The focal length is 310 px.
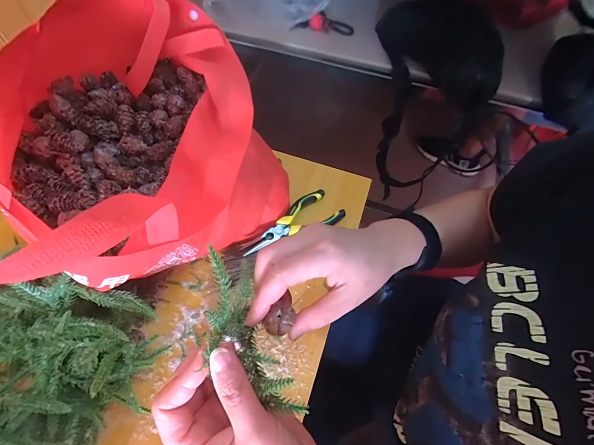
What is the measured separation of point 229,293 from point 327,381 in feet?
0.595

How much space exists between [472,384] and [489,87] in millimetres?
621

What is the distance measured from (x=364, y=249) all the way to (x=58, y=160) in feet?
1.221

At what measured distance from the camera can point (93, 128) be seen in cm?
39.0

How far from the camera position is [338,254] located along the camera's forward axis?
214mm

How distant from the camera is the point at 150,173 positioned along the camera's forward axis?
0.416 m

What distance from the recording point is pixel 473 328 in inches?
8.92

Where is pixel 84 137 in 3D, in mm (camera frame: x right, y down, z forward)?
(-266, -107, 381)

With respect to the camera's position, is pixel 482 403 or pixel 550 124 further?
pixel 550 124

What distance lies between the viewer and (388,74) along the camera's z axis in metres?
0.587

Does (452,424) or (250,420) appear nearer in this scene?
(250,420)

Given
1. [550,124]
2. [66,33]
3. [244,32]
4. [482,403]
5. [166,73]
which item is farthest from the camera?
[244,32]

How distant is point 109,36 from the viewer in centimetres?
39.7

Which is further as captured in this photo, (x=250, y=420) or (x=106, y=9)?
(x=106, y=9)

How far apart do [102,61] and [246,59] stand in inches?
12.20

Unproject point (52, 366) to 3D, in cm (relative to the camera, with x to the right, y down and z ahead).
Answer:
(-21.9, 12.9, 27.4)

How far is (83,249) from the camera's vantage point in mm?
152

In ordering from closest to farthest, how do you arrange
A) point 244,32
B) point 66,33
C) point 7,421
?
point 7,421 < point 66,33 < point 244,32

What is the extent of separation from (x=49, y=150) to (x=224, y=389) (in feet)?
1.155

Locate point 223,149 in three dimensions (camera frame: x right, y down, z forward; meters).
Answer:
(-0.083, -0.081, 0.341)

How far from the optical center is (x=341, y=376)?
0.429 meters

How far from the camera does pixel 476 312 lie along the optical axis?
229 millimetres

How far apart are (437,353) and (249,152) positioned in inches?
11.67
